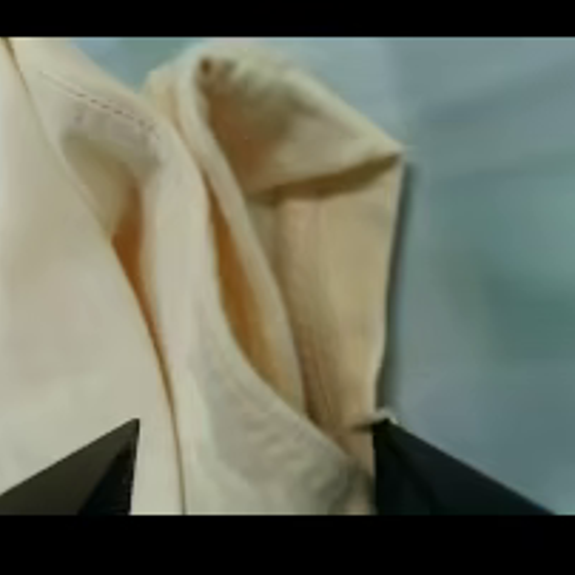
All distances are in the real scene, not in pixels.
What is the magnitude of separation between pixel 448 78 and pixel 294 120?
1.47 inches

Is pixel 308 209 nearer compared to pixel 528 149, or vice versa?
pixel 528 149

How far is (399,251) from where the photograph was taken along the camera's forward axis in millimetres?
150

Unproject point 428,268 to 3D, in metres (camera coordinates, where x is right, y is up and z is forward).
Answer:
(0.031, 0.004, 0.147)

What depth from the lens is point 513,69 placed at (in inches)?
4.95

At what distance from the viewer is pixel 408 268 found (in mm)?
150

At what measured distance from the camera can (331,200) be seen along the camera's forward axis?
0.157m

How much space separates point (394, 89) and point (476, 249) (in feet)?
0.124

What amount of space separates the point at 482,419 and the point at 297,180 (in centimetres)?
7.0

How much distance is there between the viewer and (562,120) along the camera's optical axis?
4.86 inches

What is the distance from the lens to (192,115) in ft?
0.516

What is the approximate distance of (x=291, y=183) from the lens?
0.525 feet

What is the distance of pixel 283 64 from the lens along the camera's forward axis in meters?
0.153

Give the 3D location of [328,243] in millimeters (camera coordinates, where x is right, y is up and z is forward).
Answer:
(10, 11, 159)

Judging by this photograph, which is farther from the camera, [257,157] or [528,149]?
[257,157]

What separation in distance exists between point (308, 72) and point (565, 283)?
0.236 feet

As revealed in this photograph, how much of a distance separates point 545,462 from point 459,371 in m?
0.025

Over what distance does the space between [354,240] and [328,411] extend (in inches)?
1.69

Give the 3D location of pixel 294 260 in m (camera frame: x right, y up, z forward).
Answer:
(0.002, 0.007, 0.162)

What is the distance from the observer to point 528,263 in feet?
0.428
